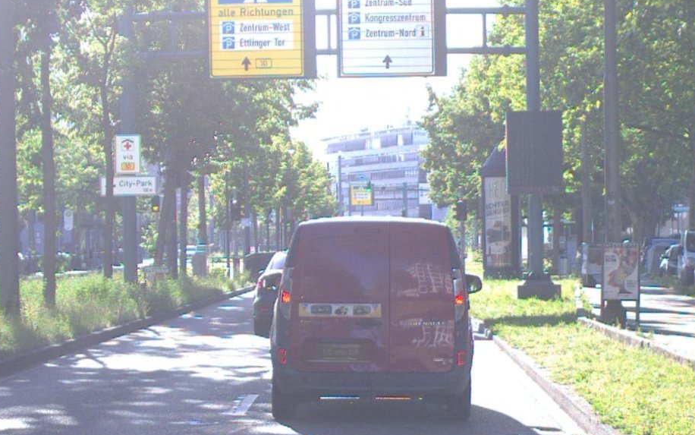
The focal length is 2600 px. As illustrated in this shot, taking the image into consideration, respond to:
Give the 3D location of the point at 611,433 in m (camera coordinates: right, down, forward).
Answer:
(2.19, 1.78, 21.55)

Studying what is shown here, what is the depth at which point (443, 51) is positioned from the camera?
5981 centimetres

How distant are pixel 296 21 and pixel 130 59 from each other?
19.5ft

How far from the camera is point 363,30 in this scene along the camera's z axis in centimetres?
5957

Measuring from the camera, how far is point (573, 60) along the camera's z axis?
68497 millimetres

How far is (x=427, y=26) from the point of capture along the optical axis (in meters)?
59.8

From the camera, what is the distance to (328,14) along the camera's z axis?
196 feet

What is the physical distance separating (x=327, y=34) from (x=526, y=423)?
37.4 meters

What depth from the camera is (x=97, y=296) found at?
4524 centimetres

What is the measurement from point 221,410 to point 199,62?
38713 mm

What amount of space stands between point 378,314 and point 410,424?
1143mm

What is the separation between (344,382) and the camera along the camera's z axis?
2159cm

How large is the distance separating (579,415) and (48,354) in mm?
9905

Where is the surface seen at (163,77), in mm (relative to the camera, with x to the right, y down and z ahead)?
(-4307, -3239, 61118)

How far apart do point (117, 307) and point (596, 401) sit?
21.5 meters

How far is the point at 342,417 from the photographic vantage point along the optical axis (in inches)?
908

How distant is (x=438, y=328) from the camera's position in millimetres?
21644

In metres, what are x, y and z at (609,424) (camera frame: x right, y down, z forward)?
(2.19, 1.72, 21.63)
